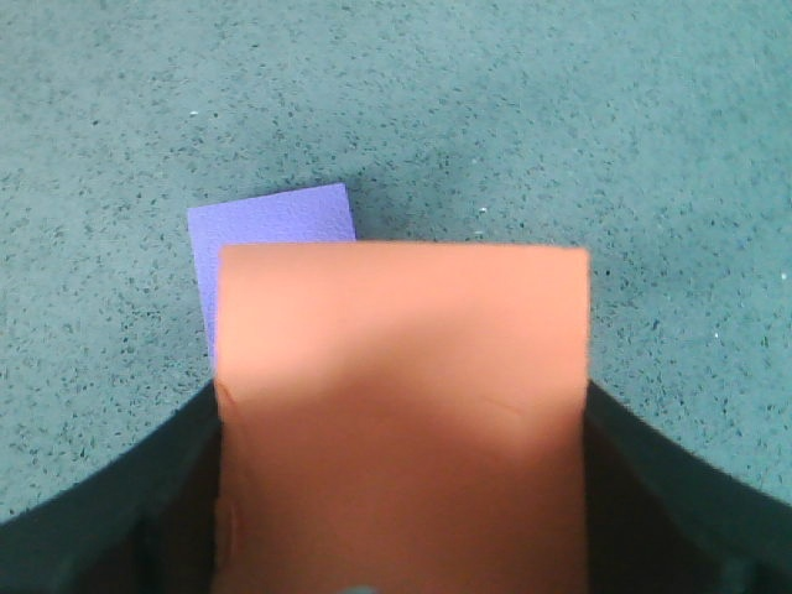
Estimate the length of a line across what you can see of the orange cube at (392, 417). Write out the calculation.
Real size ~ 5.8 cm
Endpoints: (220, 417), (581, 419)
Apparent size = sqrt((581 - 220)**2 + (419 - 417)**2) = 361 px
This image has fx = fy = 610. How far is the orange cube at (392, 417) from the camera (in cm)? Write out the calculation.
Depth = focal length * real size / apparent size = 610 * 5.8 / 361 = 9.8 cm
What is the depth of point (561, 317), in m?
0.10
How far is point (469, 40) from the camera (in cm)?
31.0
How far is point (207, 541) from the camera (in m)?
0.09
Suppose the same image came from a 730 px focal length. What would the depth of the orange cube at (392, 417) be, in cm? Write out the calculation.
Depth = focal length * real size / apparent size = 730 * 5.8 / 361 = 11.7 cm
